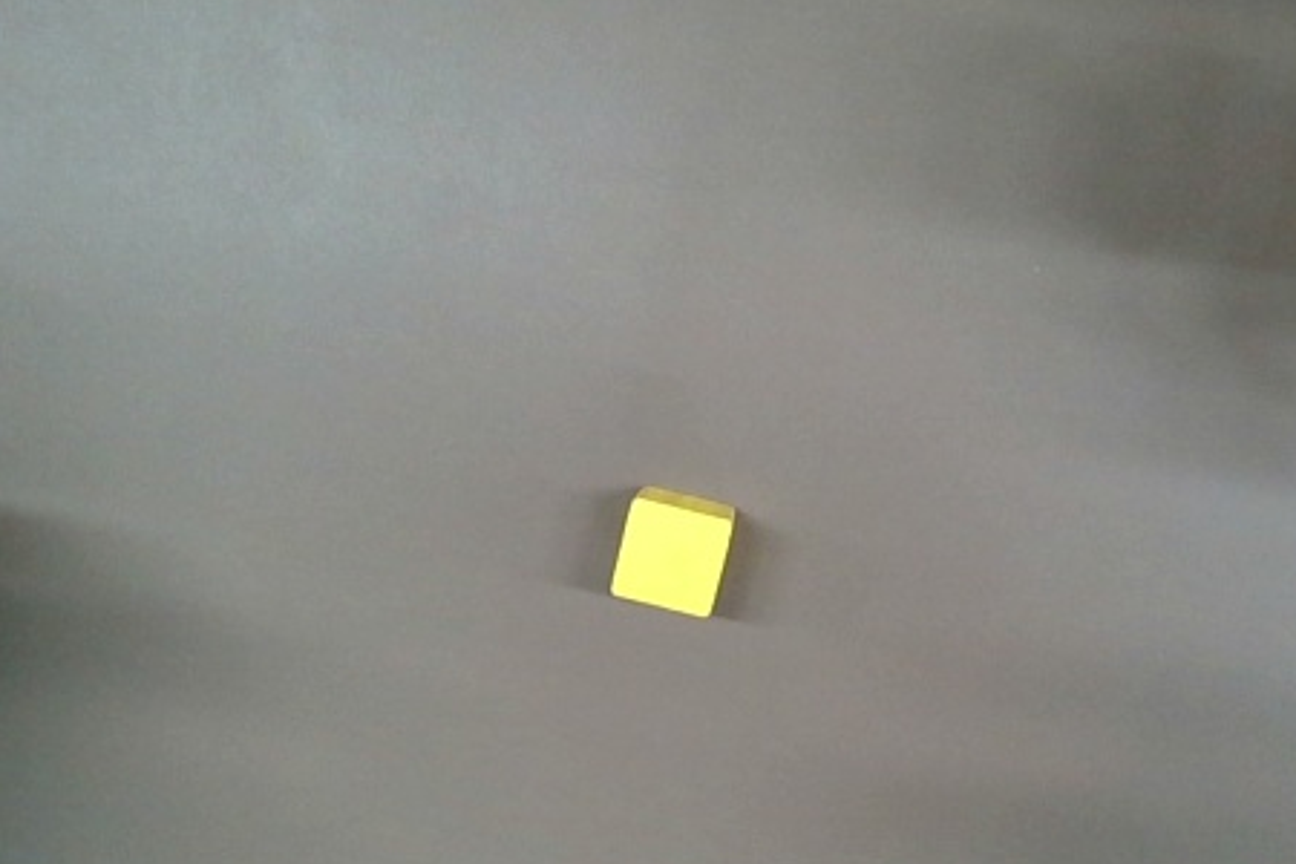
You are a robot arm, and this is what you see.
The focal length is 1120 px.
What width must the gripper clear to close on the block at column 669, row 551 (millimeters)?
52 mm

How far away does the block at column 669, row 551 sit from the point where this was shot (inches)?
21 in

